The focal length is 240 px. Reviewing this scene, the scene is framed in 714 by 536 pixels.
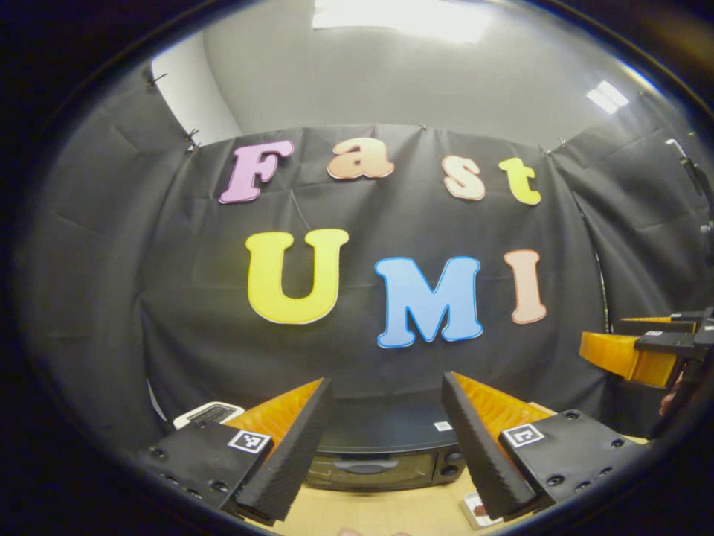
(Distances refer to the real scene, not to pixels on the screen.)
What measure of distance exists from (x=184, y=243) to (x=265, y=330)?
0.524 m

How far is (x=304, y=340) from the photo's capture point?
2.237ft

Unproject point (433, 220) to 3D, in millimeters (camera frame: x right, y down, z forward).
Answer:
(268, -191, 789)

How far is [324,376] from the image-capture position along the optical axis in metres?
0.655

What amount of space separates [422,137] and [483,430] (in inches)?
45.31

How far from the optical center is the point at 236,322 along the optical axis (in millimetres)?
686

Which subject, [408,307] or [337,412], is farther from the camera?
[408,307]

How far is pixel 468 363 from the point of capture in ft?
2.181

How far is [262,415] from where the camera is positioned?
0.091 metres

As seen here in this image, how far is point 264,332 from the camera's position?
2.240ft

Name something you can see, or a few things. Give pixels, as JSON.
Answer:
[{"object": "closed electric oven", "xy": [379, 454]}]

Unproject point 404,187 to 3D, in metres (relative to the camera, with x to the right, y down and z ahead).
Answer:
(0.172, -0.338, 0.822)

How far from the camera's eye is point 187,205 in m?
0.810

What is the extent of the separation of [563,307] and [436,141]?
39.11 inches

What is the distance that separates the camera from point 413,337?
2.261ft

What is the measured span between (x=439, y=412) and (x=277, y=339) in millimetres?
519

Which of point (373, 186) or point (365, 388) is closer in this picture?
point (365, 388)

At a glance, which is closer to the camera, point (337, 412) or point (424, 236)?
point (337, 412)
